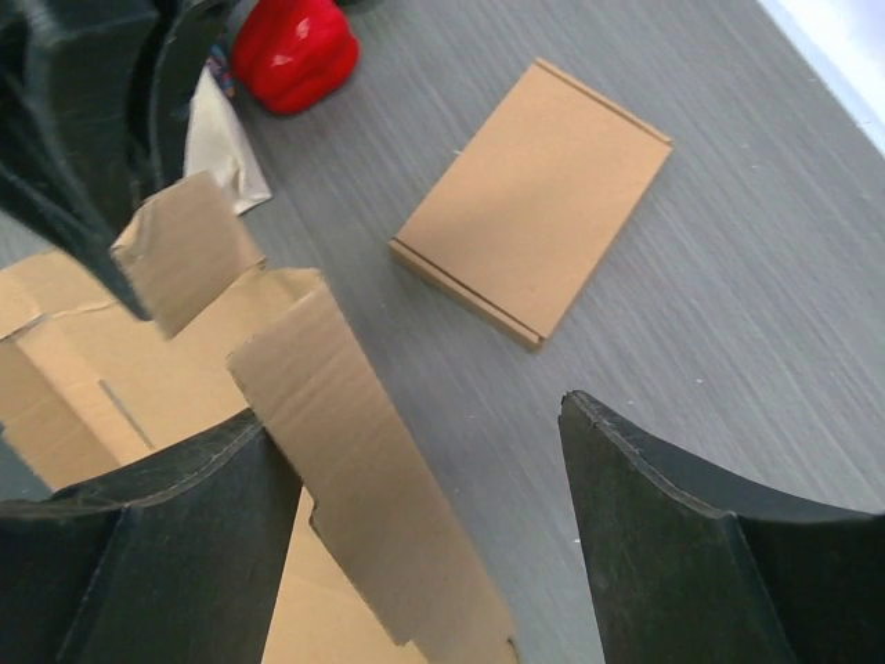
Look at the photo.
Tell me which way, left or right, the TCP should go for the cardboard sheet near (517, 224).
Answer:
Right
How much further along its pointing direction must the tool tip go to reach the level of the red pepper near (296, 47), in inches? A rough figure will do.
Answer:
13 in
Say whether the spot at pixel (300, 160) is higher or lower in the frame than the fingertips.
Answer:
Higher
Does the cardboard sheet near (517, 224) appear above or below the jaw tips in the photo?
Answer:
Above
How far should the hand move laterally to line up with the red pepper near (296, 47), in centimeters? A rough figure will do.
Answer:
Left: 11 cm
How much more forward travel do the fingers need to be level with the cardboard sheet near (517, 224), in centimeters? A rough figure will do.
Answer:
24 cm
